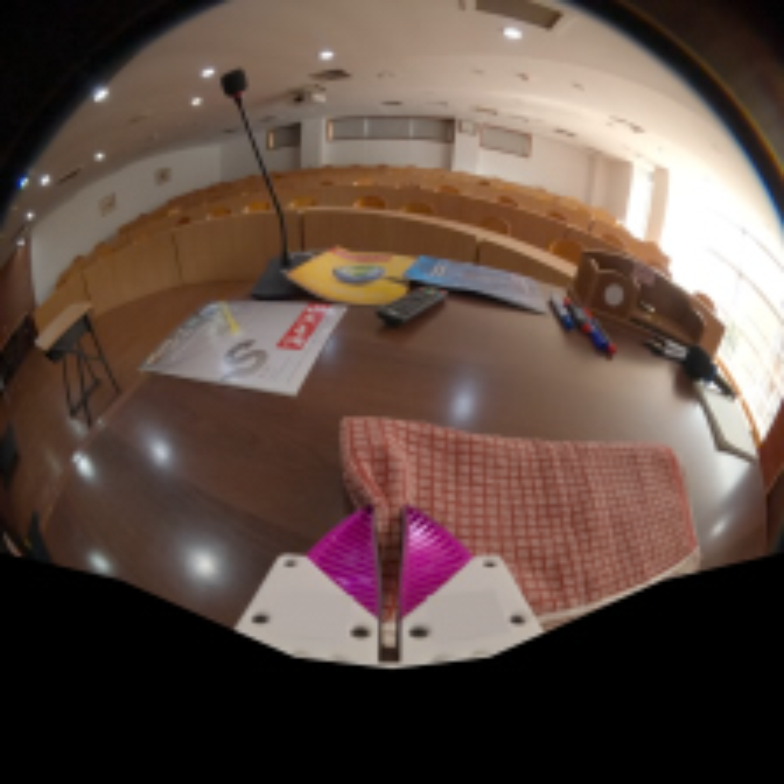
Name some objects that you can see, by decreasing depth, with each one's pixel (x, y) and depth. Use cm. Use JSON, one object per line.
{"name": "blue brochure", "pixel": [449, 274], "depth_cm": 58.5}
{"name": "black gooseneck microphone", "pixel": [271, 285], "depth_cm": 49.7}
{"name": "marker pen", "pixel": [561, 313], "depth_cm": 49.4}
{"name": "marker pen", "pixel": [579, 316], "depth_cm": 48.6}
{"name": "black remote control", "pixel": [414, 302], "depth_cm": 45.4}
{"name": "white paper poster", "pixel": [250, 344], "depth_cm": 38.2}

